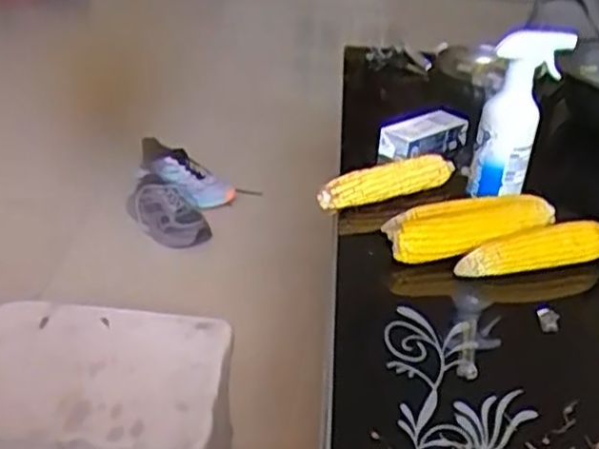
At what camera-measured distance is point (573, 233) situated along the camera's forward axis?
0.85m

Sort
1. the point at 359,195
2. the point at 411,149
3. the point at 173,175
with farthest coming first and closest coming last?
the point at 173,175 → the point at 411,149 → the point at 359,195

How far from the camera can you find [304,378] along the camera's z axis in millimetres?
1272

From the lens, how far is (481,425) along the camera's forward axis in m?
0.63

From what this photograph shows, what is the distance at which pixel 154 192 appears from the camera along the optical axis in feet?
5.70

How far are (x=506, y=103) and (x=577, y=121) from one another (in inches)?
15.18

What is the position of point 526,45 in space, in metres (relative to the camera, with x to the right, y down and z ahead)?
(0.255, -0.202, 0.857)

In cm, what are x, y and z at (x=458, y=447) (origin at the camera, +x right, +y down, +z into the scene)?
(12.6, 17.7, 60.6)

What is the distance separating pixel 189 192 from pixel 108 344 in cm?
80.4

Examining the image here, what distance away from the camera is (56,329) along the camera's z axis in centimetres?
104.7

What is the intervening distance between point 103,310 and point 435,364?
55.6 cm

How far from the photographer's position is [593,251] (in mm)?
854

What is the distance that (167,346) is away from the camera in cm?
100.9

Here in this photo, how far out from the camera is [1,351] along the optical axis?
1.03 meters

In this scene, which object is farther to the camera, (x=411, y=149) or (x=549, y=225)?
(x=411, y=149)

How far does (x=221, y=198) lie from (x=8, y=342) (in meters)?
0.86

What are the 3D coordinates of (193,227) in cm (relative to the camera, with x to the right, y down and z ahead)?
(-23.2, 0.7, 168.4)

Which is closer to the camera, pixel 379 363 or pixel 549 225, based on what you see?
pixel 379 363

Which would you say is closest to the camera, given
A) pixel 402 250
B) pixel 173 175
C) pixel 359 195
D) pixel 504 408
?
pixel 504 408

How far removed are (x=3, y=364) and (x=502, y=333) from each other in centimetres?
67.1

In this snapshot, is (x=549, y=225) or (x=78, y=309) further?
(x=78, y=309)

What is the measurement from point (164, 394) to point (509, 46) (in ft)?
1.91

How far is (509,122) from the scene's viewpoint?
35.02 inches
